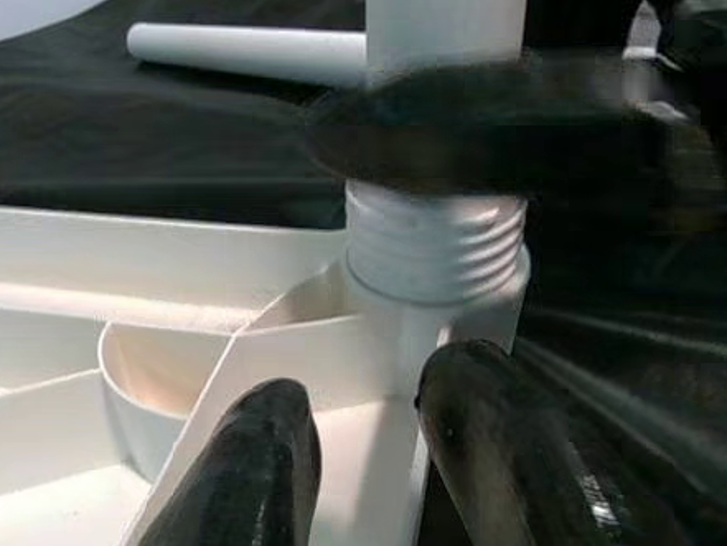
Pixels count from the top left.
(1) Measure how far the surface at (122, 467) and the surface at (170, 381) are from each other. Measure in centimeters.
Solution: 2.5
(2) camera to the surface at (122, 467) distance pls
Measure in centimeters.
Solution: 16.9
(3) Is it more than 42 cm from the camera to the surface at (170, 381)? Return a boolean.
Solution: False
(4) From the camera, how far is the surface at (350, 375)? Measure in centimeters.
Solution: 17.8
(5) Measure the straight-line distance from the surface at (40, 89) to the surface at (350, 375). Measure in centimeters.
Solution: 33.4
(6) Estimate the distance from the camera to the surface at (40, 89). Measure in centimeters.
Solution: 40.8
(7) Depth-wise, the surface at (282, 261) or the surface at (63, 535): which comes first?
Solution: surface at (63, 535)
(8) Depth reading at the surface at (83, 296)? Measure in centimeters.
Solution: 22.4
